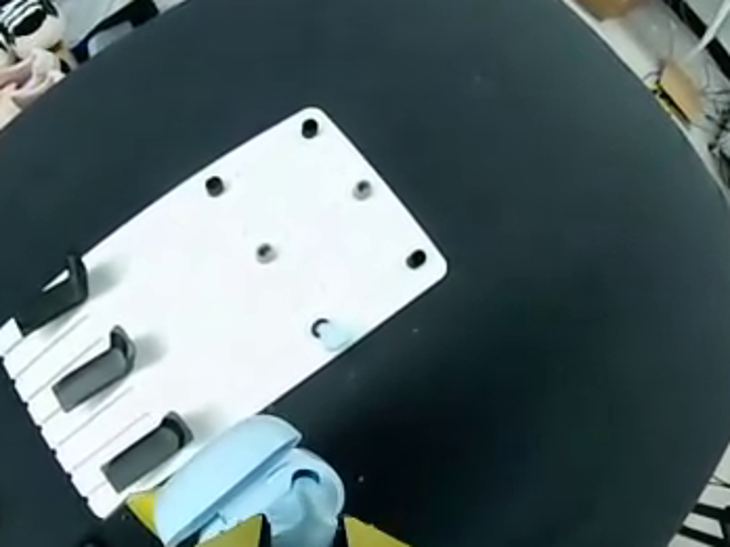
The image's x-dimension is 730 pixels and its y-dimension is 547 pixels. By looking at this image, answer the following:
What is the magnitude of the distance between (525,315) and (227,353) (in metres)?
0.22

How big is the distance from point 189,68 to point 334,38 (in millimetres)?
125

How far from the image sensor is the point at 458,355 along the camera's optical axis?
30.2 centimetres

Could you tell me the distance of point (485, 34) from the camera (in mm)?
387

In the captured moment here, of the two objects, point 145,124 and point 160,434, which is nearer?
point 160,434

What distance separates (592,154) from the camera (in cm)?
37.5

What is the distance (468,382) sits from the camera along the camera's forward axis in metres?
0.30

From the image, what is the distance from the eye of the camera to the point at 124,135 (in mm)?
299

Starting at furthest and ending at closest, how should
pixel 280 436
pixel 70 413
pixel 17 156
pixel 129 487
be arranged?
1. pixel 17 156
2. pixel 70 413
3. pixel 129 487
4. pixel 280 436

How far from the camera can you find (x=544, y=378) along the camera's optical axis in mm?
312

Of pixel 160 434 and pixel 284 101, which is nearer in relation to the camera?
pixel 160 434

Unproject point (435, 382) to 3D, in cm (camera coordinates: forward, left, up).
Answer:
(29.4, -4.9, -7.3)

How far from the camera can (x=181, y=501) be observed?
9.3 centimetres

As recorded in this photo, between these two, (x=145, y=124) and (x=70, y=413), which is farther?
(x=145, y=124)

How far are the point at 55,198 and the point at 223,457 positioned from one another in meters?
0.29

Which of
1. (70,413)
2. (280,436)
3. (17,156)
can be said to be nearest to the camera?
(280,436)

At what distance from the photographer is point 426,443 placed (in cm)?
28.4

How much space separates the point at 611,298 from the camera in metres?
0.34

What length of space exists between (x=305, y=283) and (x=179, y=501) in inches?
7.85

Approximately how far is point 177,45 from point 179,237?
0.19 meters

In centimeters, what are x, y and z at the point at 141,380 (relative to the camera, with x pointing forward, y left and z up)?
(25.2, 14.3, -6.6)

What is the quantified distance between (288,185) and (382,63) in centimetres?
14.9

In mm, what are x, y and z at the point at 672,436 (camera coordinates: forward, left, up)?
(328, -300, -136)
